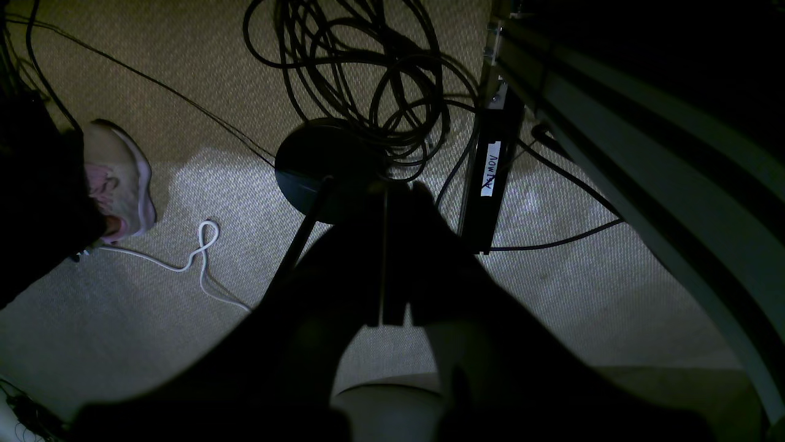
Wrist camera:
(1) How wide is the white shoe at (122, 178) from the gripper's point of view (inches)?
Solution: 6.0 inches.
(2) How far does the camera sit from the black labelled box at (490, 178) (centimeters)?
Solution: 75.7 centimeters.
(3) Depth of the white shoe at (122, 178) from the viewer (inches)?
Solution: 31.6 inches.
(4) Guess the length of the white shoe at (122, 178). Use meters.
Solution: 0.295 meters.
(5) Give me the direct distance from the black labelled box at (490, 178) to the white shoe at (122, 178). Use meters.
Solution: 0.882 meters.
